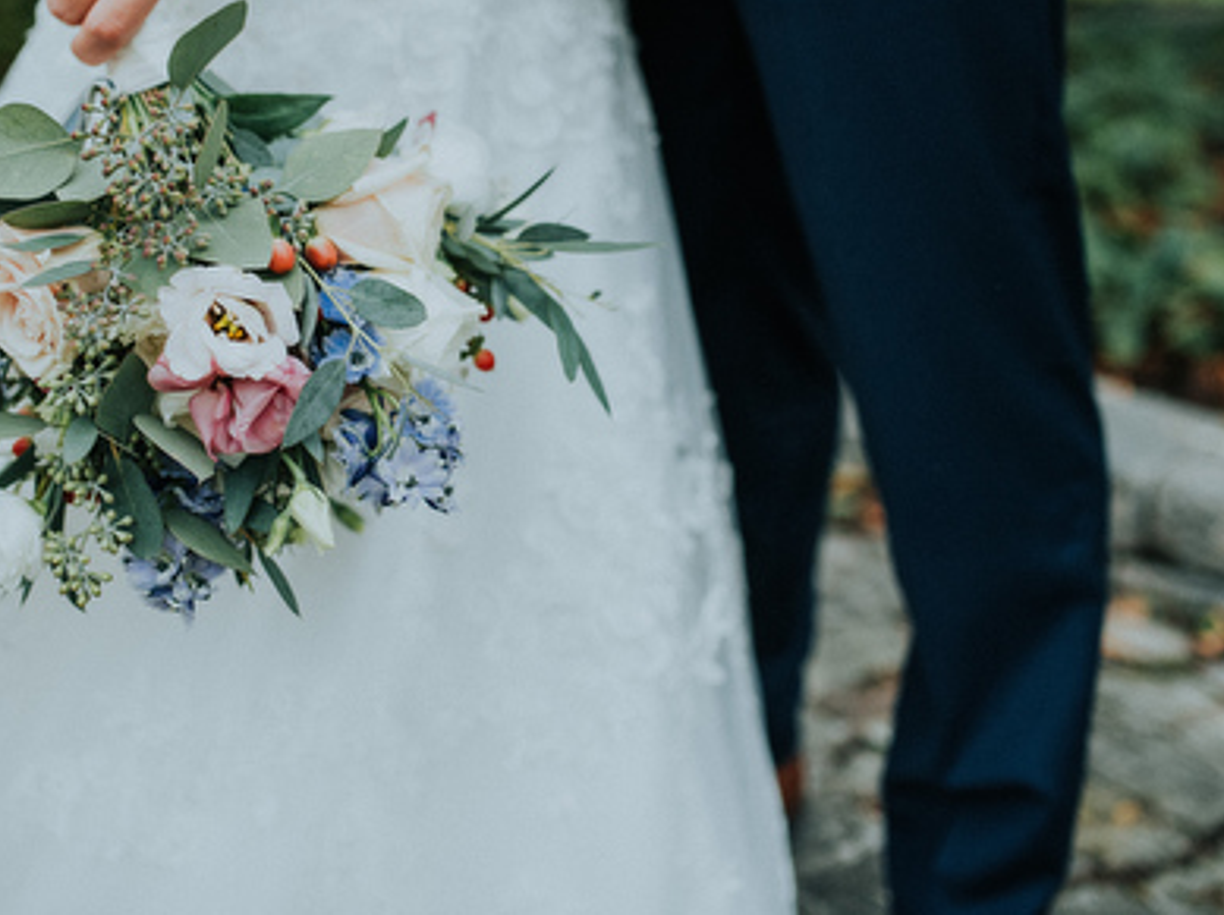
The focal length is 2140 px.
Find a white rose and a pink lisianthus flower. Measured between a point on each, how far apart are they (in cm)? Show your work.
White rose: pixel (20, 300), depth ~ 97.4 cm
Pink lisianthus flower: pixel (234, 407), depth ~ 98.4 cm
Gap across the image ~ 10.8 cm
Depth gap = 98.4 - 97.4 = 1.0 cm
Straight-line distance = sqrt(gap across the image**2 + depth gap**2) = sqrt(10.8**2 + 1.0**2) = 10.8 cm
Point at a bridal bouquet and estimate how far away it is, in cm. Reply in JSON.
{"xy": [193, 331], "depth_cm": 96.2}
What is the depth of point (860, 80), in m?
1.127
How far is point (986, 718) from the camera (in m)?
1.200
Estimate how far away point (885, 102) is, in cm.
112.4
